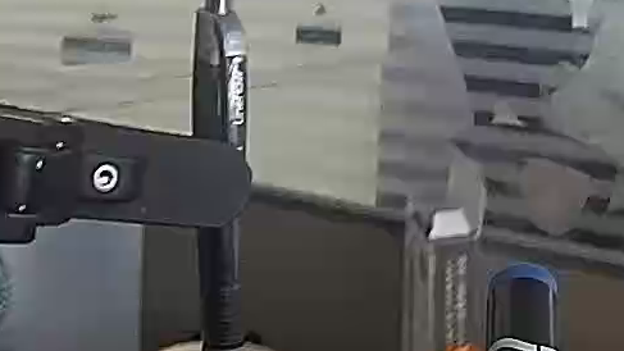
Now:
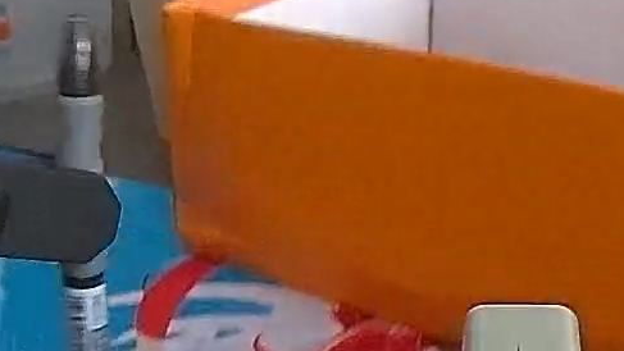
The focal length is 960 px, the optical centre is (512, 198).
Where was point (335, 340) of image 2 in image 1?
out of view
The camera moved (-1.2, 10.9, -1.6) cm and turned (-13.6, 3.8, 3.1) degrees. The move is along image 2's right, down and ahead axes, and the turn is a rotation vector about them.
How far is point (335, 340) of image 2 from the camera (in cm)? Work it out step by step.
In image 1: out of view, so can't triangulate
Depth: about 32.9 cm
